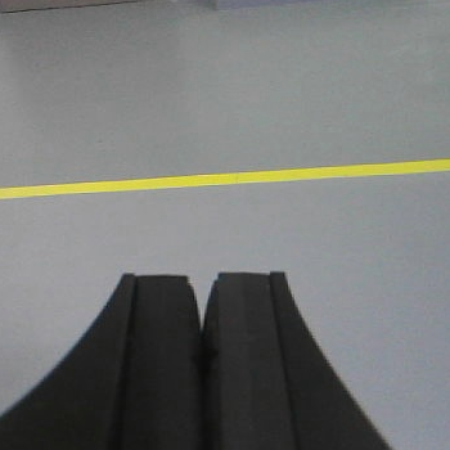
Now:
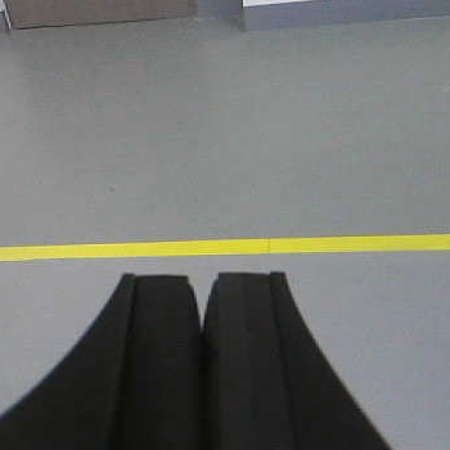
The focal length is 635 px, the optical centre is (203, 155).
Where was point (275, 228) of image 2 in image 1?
[242, 164]
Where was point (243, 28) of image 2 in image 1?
[215, 7]
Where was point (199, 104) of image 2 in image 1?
[176, 71]
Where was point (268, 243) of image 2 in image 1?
[235, 176]
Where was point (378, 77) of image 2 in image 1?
[334, 45]
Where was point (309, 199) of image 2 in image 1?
[271, 142]
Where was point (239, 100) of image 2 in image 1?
[211, 67]
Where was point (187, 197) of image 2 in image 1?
[165, 144]
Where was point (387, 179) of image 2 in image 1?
[338, 124]
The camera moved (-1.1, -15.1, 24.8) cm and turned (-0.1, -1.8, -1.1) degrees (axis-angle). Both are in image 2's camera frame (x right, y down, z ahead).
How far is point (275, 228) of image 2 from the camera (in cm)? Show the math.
Match in image 1: (242, 164)
Lens distortion: small
Without the rotation = (242, 164) rotated by (0.1, 1.8, 1.1) degrees = (262, 164)
Parallax in y = 164 - 228 = -64 px
Pixels from centre = 164 - 155 = 9 px
Depth = (focal length * move down - pixels from centre * move ahead) / parallax = (635 * (-15.1) - 9 * 24.8) / (-64) = (-9588.5 - 223.2) / (-64) = -9811.7 / (-64) = 153.3 cm
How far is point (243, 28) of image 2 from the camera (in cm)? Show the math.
Match in image 1: (215, 7)
Lens distortion: small
Without the rotation = (215, 7) rotated by (0.1, 1.8, 1.1) degrees = (238, 6)
Parallax in y = 6 - 28 = -22 px
Pixels from centre = 6 - 155 = -149 px
Depth = (focal length * move down - pixels from centre * move ahead) / parallax = (635 * (-15.1) - (-149) * 24.8) / (-22) = (-9588.5 - (-3695.2)) / (-22) = -5893.3 / (-22) = 267.9 cm
